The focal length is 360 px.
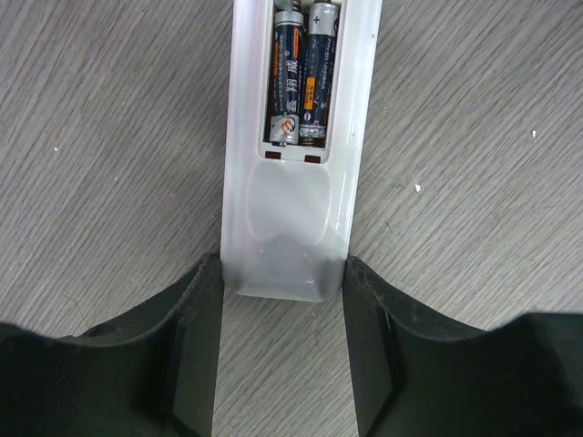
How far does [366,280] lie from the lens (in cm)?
11.0

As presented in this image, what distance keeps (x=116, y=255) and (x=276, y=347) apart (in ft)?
0.264

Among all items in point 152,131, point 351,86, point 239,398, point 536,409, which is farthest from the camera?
point 239,398

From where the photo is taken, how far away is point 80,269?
15.2 centimetres

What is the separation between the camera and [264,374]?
165mm

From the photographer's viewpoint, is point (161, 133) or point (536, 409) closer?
point (536, 409)

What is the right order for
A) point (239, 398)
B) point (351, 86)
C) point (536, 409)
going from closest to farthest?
point (536, 409), point (351, 86), point (239, 398)

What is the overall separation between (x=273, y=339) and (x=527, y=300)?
0.375 ft

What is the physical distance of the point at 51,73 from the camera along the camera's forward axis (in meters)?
0.134

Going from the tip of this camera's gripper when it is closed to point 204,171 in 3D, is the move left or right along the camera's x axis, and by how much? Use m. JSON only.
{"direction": "left", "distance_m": 0.032}

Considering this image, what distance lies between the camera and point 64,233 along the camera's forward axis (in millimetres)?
149

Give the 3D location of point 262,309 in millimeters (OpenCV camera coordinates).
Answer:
(-13, 39, 157)

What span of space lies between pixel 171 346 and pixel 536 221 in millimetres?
149

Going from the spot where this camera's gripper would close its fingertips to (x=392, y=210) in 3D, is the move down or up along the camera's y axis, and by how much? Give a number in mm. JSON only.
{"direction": "up", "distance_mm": 22}

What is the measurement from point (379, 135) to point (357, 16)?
1.72 inches

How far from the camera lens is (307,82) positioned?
4.66 inches

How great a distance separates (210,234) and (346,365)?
86 millimetres

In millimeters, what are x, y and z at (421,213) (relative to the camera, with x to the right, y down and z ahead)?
(53, -3, 148)

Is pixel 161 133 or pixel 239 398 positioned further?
pixel 239 398

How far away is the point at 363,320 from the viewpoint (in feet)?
0.338

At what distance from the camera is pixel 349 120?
0.121 meters

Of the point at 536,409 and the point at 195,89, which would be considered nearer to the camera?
the point at 536,409

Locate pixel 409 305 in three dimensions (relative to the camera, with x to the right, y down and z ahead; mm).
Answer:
(30, 22, 91)

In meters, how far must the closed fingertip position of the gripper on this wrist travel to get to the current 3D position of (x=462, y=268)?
0.077

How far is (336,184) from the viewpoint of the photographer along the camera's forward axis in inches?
4.91

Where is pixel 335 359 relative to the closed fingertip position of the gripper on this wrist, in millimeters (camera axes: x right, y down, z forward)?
(23, 45, 14)

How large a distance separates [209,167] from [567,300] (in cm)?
16.6
